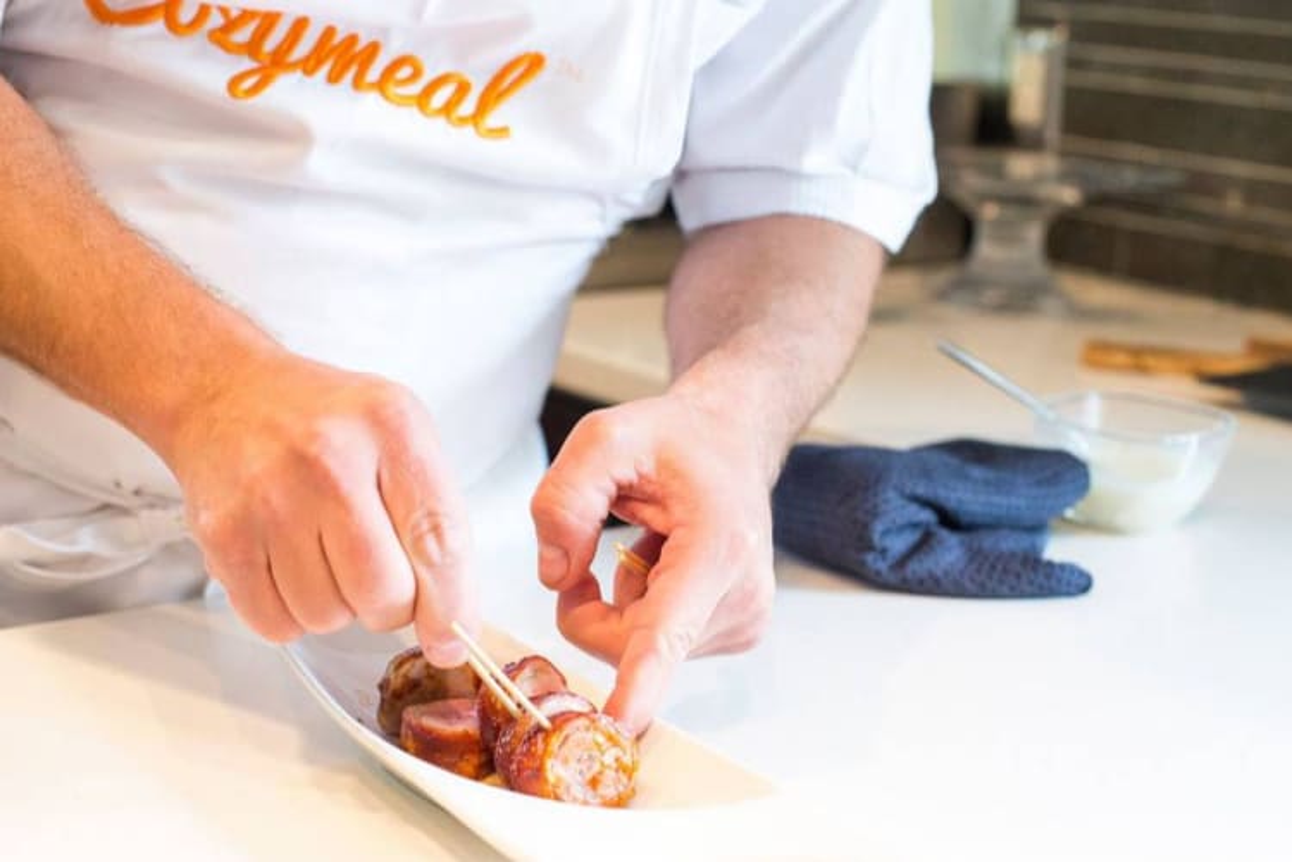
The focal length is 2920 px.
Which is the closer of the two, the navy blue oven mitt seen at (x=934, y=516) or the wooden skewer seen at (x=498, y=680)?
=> the wooden skewer
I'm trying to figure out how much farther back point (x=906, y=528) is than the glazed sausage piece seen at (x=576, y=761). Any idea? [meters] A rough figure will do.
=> 0.4 m
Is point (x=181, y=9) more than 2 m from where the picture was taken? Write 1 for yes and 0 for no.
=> 0
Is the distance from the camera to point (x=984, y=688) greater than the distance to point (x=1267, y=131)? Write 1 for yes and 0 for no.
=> 0
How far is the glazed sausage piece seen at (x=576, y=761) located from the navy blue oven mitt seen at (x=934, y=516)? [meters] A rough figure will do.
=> 0.5 m
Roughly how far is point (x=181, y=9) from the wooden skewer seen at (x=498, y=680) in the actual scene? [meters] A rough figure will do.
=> 0.4 m
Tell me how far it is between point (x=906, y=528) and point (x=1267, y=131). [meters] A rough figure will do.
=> 0.9 m
